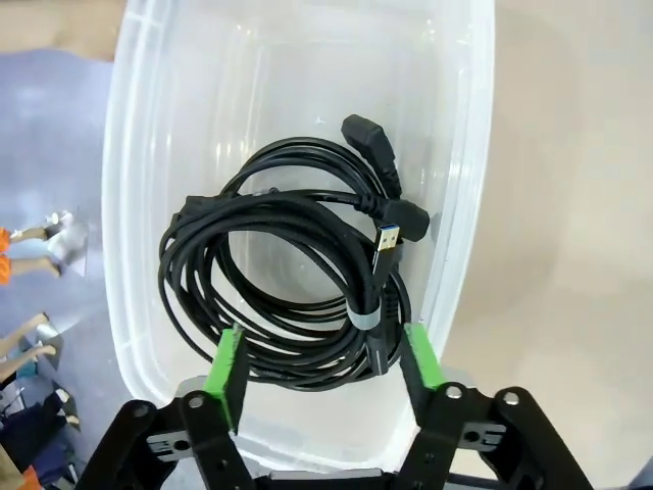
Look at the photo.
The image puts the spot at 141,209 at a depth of 231 mm.
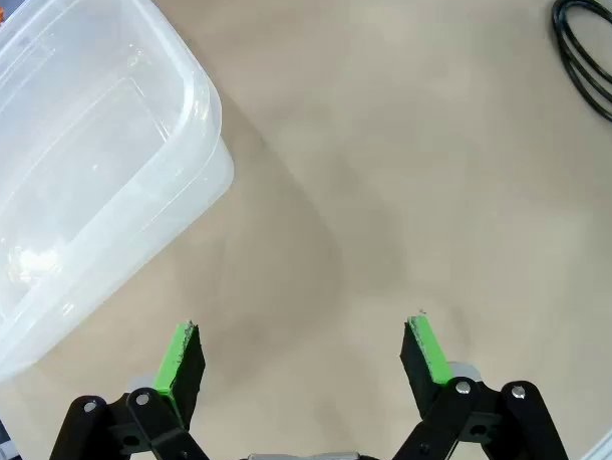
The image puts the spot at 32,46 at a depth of 201 mm.
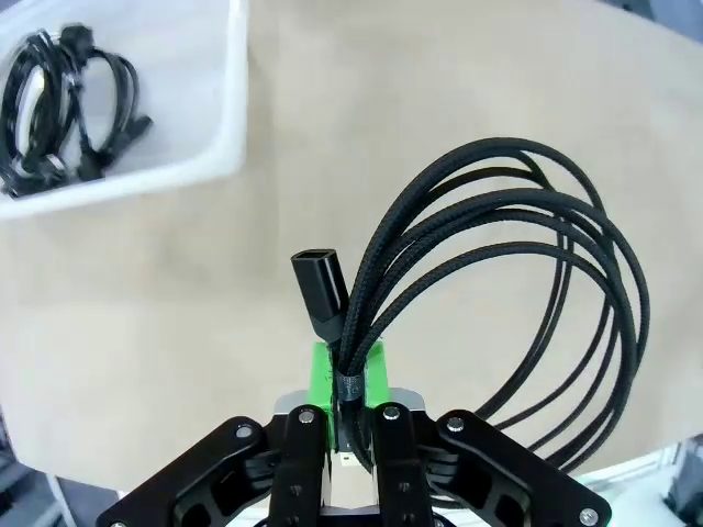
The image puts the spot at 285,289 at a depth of 364 mm.
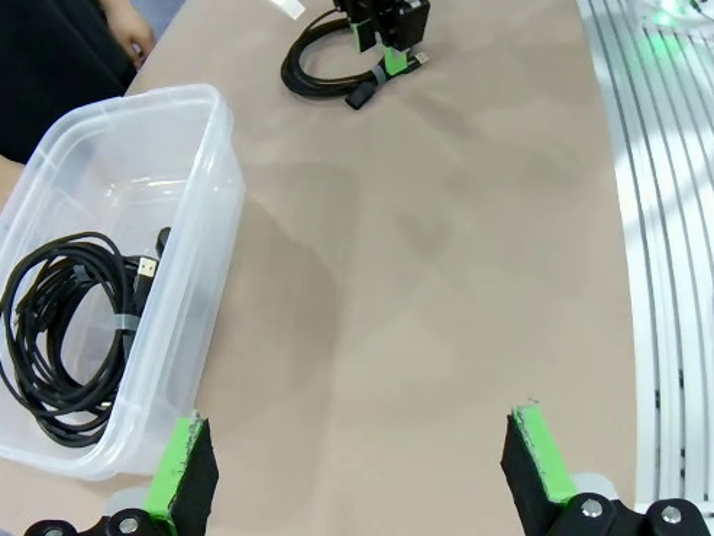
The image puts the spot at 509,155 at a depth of 478 mm.
